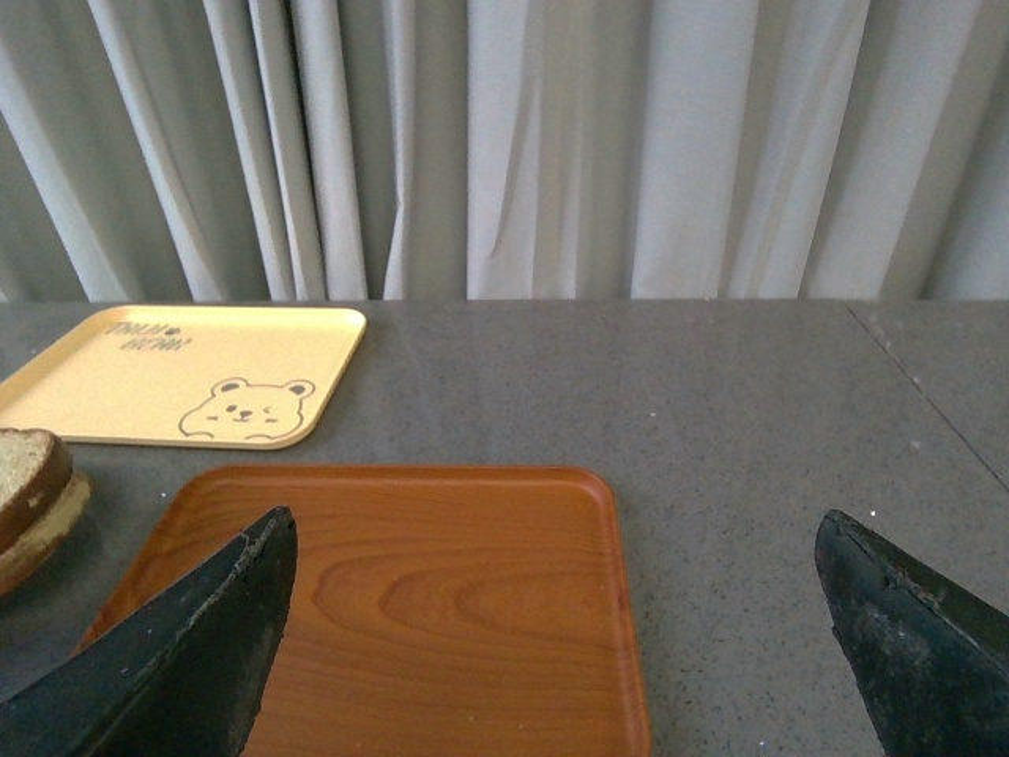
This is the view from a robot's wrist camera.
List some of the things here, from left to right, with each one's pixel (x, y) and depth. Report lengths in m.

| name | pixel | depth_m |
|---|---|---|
| bread sandwich | [43, 495] | 0.362 |
| white curtain | [152, 150] | 0.627 |
| brown tray | [437, 611] | 0.369 |

